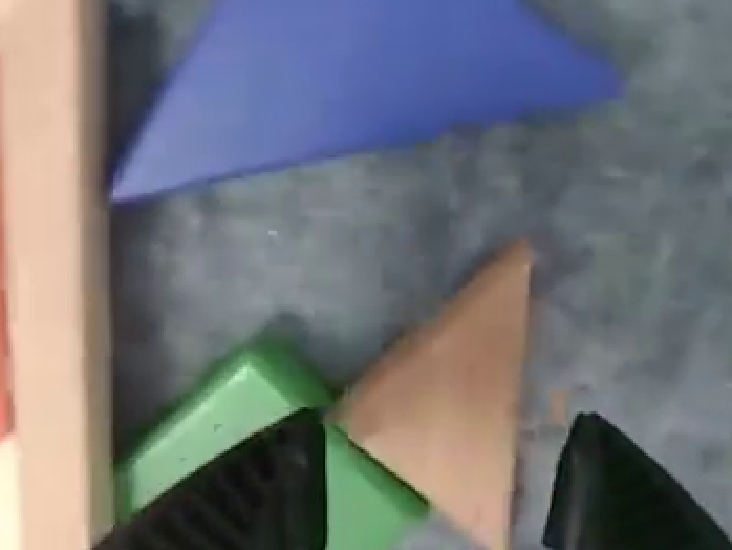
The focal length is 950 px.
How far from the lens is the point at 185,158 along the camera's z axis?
120 mm

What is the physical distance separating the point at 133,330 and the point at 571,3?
74 mm

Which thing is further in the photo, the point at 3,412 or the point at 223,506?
the point at 3,412

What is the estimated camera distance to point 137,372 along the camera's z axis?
138 mm

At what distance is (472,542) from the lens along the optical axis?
0.483ft

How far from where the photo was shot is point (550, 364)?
0.447 ft

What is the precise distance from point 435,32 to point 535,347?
0.047 meters

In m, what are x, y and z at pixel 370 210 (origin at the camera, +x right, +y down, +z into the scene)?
(0.001, -0.009, 0.129)

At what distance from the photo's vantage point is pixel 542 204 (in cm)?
12.8

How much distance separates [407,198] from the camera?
0.128 m

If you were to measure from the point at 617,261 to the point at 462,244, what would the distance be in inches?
0.85

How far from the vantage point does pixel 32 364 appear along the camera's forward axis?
5.09 inches

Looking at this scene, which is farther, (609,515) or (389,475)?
(389,475)

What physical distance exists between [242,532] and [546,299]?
54mm

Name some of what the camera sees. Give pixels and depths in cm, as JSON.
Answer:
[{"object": "large blue triangle", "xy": [340, 57], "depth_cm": 11.5}, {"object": "green block", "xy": [191, 441], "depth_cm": 13.6}]

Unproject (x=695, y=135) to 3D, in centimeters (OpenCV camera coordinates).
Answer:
(4.3, -1.8, 12.5)

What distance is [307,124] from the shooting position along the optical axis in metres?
0.117
